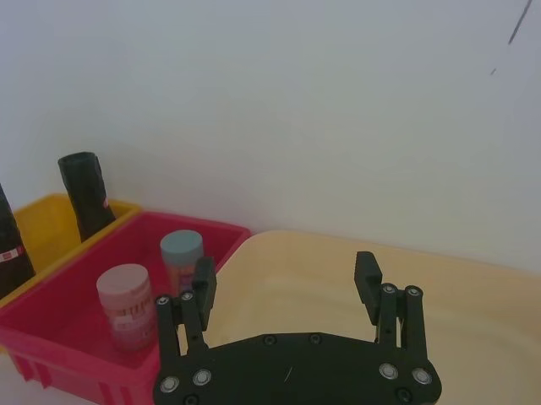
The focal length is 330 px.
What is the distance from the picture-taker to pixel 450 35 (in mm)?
285

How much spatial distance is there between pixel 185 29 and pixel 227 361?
38.3 centimetres

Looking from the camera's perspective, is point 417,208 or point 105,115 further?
point 105,115

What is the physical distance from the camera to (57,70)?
0.47 m

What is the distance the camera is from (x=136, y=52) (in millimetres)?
420

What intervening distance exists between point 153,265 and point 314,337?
416mm

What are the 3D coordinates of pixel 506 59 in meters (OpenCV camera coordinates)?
(0.200, -0.122, 0.280)

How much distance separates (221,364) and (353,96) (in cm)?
30.8

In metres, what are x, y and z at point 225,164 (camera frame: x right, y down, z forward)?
(-0.062, -0.050, 0.442)

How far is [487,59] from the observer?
284 mm

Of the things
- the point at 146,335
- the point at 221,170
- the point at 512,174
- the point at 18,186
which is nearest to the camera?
the point at 512,174

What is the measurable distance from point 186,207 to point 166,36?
22.8 cm

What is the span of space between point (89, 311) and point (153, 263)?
0.11m

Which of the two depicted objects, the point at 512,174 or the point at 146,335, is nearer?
the point at 512,174

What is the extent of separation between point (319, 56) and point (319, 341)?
11.94 inches

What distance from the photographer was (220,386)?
0.10 meters

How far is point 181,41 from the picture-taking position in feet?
1.29

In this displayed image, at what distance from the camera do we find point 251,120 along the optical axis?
1.328 ft

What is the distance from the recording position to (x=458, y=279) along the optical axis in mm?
381

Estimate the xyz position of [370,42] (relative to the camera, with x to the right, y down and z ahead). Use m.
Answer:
(0.094, -0.153, 0.315)

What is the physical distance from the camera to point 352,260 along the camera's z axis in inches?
16.31

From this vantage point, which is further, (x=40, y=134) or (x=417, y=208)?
(x=40, y=134)

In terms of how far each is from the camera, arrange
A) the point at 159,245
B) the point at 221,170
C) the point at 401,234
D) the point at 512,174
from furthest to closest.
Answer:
the point at 159,245 → the point at 221,170 → the point at 401,234 → the point at 512,174
